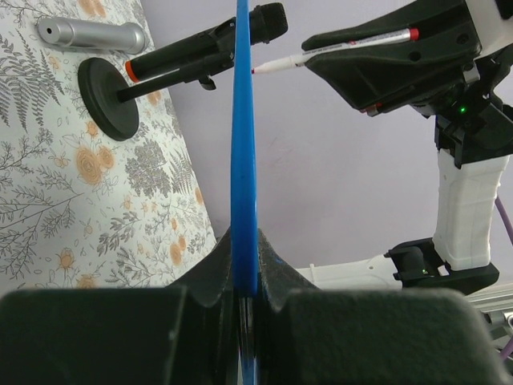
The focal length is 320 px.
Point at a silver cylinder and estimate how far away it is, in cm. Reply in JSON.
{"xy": [59, 31], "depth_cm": 34.1}
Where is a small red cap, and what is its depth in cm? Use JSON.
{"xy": [414, 32], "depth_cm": 23.8}
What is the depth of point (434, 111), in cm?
33.4
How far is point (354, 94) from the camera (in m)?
0.271
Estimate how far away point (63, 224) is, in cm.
30.6
